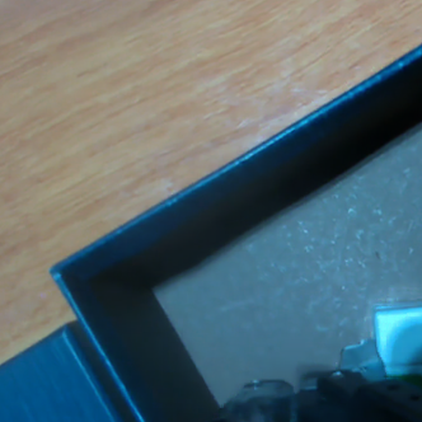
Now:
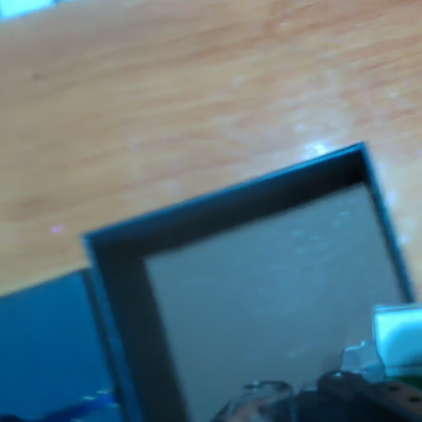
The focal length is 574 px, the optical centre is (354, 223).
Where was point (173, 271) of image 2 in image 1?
[195, 300]
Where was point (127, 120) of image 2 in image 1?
[83, 113]
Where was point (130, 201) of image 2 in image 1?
[111, 221]
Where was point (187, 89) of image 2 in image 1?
[154, 54]
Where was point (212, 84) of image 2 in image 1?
[186, 39]
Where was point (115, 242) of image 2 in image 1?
[99, 273]
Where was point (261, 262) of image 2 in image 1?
[308, 262]
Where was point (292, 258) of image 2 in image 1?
[350, 247]
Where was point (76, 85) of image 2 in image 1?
[4, 83]
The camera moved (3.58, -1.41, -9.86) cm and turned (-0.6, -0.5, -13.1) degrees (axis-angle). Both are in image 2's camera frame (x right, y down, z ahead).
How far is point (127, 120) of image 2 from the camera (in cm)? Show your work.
Match in image 1: (83, 113)
Lens distortion: small
Corrected for the turn = (83, 113) rotated by (0.6, 0.5, 13.1) degrees = (121, 49)
Shift in y = 49 - 120 = -71 px
Pixels from centre = 49 - 223 = -174 px
Depth = (focal length * move down - pixels from centre * move ahead) / shift = (574 * (-1.41) - (-174) * (-9.86)) / (-71) = (-809.34 - 1715.64) / (-71) = -2524.98 / (-71) = 35.6 cm
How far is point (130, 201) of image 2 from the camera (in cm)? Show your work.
Match in image 1: (111, 221)
Lens distortion: small
Corrected for the turn = (111, 221) rotated by (0.6, 0.5, 13.1) degrees = (124, 161)
Shift in y = 161 - 201 = -40 px
Pixels from centre = 161 - 223 = -62 px
Depth = (focal length * move down - pixels from centre * move ahead) / shift = (574 * (-1.41) - (-62) * (-9.86)) / (-40) = (-809.34 - 611.32) / (-40) = -1420.66 / (-40) = 35.5 cm
